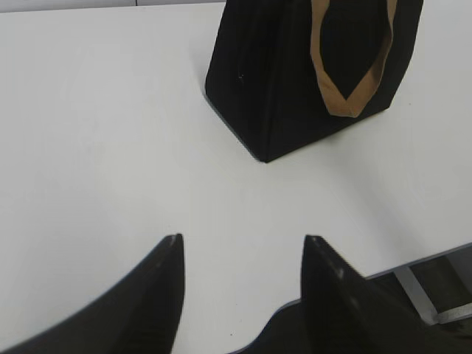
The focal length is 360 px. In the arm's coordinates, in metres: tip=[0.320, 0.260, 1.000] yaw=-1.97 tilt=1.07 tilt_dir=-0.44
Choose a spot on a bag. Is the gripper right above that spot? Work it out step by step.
Bag: at (302, 69)
Going straight down, the gripper lands: below the picture
Error right in the picture ≈ 0.074 m
Error up in the picture ≈ 0.277 m
Picture right, in the arm's axes = (cos(yaw), sin(yaw)) = (cos(-1.97), sin(-1.97)) = (-0.389, -0.921)
Picture up, in the arm's axes = (-sin(yaw), cos(yaw)) = (0.921, -0.389)
Move = error right × picture right + error up × picture up = 0.074 × (-0.389, -0.921) + 0.277 × (0.921, -0.389) = (0.226, -0.176) m
Goal = tip + move = (0.320, 0.260) + (0.226, -0.176) = (0.546, 0.084) m
Distance to move = √(0.226² + (-0.176)²) = 0.286 m
Lined up (within 0.02 m)? 0.286 ≥ 0.02, so no
